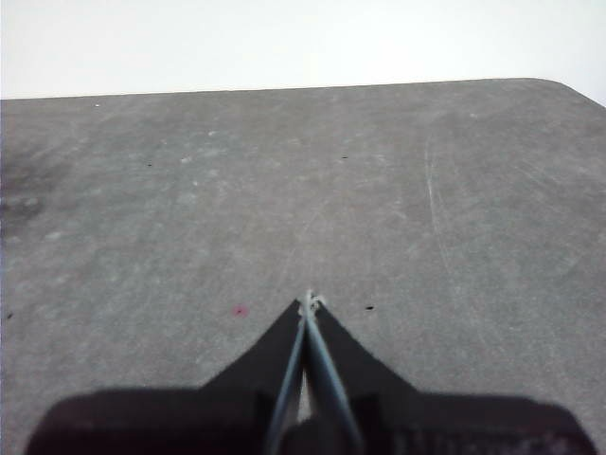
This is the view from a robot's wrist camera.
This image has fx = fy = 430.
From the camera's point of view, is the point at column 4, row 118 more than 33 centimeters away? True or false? True
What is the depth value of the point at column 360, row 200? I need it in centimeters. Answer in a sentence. The point at column 360, row 200 lies at roughly 41.5 centimeters from the camera.
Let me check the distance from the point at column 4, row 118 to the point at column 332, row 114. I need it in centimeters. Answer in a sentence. The distance of the point at column 4, row 118 from the point at column 332, row 114 is about 49.4 centimeters.
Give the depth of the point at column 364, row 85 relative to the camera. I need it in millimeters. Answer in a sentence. From where the picture was taken, the point at column 364, row 85 is about 729 millimeters away.
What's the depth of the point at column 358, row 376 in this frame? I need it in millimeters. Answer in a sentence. The z-distance from the camera to the point at column 358, row 376 is 84 millimeters.
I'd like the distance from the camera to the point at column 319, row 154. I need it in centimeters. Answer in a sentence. Along the camera's viewing axis, the point at column 319, row 154 is 50.7 centimeters out.
